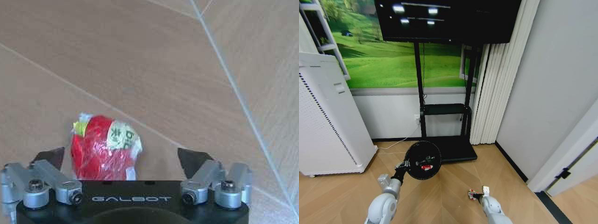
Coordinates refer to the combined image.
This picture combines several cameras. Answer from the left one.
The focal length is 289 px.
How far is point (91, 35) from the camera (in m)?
0.311
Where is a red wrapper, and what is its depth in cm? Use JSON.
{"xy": [104, 146], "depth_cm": 20.8}
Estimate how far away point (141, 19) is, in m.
0.315
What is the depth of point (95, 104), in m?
0.269
